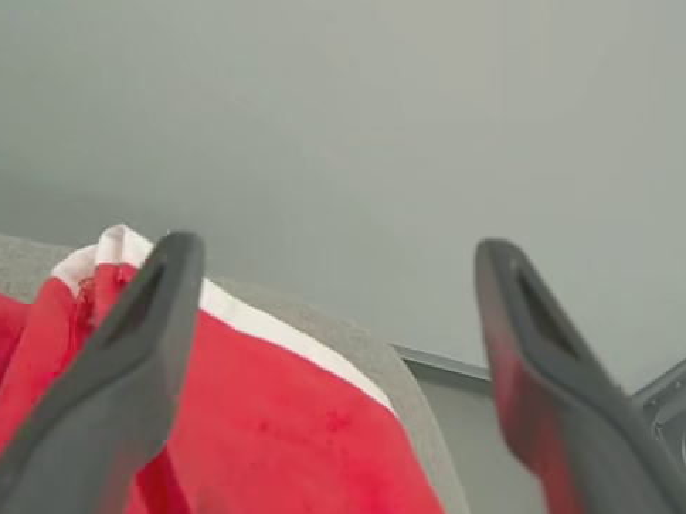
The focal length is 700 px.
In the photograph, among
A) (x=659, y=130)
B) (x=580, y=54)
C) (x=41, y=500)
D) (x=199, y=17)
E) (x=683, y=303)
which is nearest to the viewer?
(x=41, y=500)

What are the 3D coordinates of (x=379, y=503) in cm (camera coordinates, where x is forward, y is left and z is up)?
(26.0, -1.3, -9.0)

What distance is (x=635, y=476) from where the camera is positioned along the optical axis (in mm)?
68

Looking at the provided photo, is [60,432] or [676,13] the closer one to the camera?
[60,432]

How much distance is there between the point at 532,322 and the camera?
8.9 centimetres

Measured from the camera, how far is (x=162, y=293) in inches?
3.69

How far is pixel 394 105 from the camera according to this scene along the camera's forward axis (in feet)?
1.736

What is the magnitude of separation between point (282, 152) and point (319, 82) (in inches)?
2.84

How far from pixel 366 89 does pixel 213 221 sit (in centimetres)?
18.3

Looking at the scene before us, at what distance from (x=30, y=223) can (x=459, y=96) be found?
1.207 feet

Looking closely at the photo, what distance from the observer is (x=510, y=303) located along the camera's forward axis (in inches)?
3.61

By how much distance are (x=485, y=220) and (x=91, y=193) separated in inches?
13.70

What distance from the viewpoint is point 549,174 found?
0.609 m

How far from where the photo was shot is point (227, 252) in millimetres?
637

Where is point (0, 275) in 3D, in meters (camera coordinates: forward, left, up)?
(0.276, 0.136, -0.007)

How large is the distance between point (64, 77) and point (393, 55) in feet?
0.760

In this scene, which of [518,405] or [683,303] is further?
[683,303]

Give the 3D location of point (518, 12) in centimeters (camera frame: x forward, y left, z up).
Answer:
(47.9, -12.3, 17.4)

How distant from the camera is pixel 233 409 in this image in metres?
0.248

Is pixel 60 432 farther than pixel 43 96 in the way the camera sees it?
No

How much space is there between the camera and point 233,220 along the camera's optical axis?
604 mm

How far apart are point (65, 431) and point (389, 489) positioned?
0.212 metres

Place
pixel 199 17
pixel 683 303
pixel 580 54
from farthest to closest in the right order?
pixel 683 303 > pixel 580 54 > pixel 199 17
